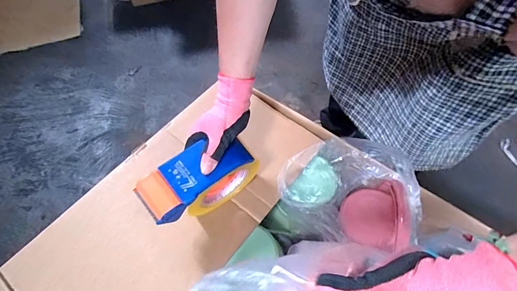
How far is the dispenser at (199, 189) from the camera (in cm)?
44.4
